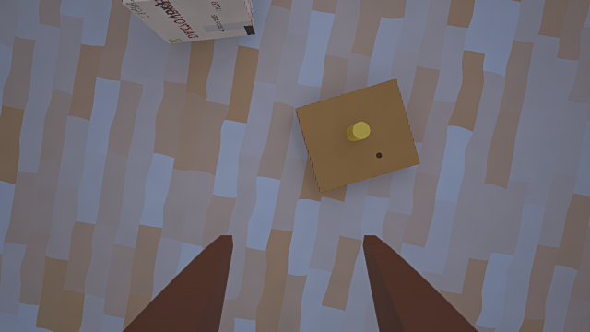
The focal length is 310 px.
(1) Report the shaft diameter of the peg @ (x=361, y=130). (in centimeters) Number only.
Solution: 1.1
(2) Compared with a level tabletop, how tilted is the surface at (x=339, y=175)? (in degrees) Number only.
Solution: 0
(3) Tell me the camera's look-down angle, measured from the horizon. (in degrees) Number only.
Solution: 88
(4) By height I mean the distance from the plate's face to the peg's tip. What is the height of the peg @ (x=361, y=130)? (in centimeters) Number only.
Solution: 2.7
